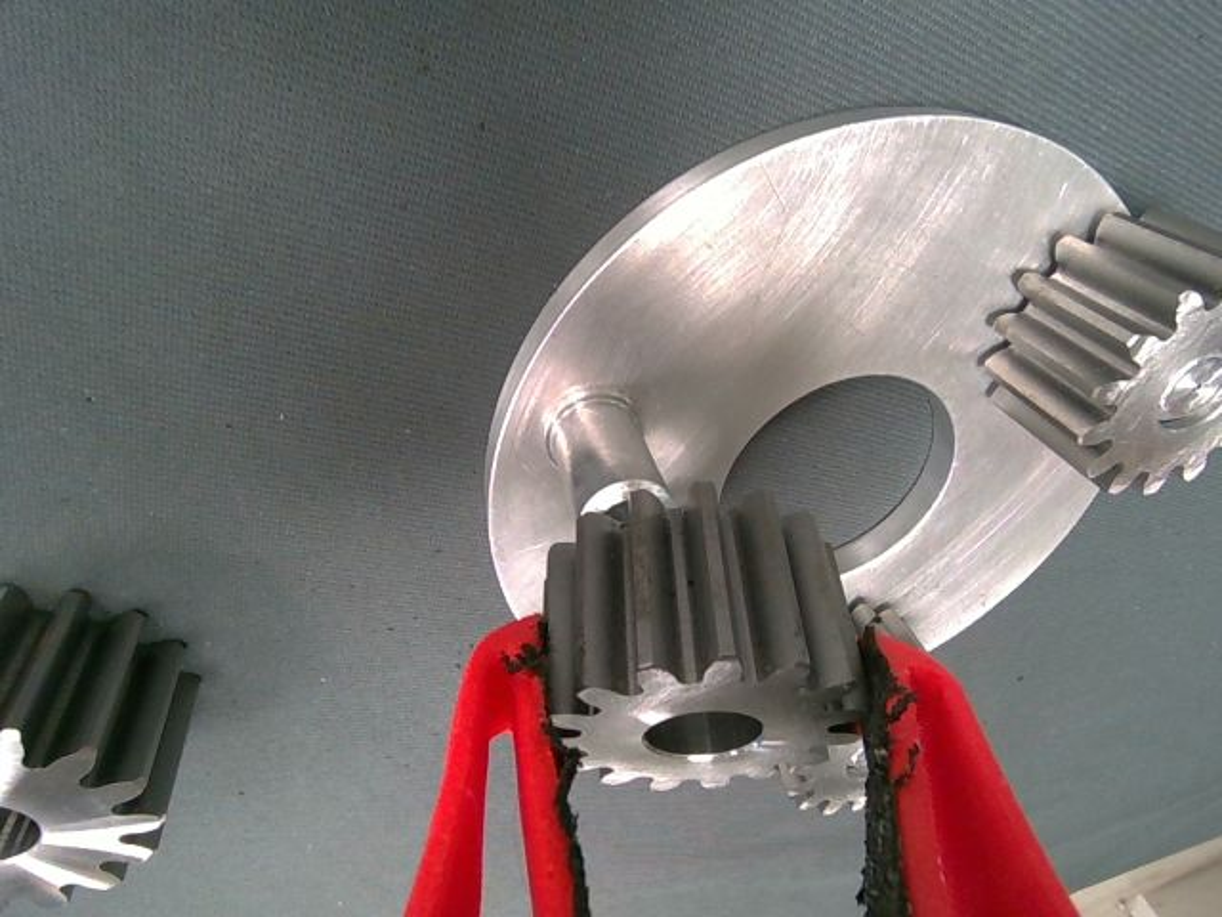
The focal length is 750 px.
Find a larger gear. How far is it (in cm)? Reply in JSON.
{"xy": [79, 746], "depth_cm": 11.1}
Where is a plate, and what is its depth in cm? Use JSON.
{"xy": [802, 251], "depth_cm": 11.7}
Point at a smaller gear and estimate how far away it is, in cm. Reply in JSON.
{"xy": [695, 640], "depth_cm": 8.2}
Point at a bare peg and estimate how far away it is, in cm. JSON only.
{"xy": [602, 440], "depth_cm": 11.6}
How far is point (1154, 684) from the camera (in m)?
0.26
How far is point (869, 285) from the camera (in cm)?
12.3
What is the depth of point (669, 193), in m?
0.11
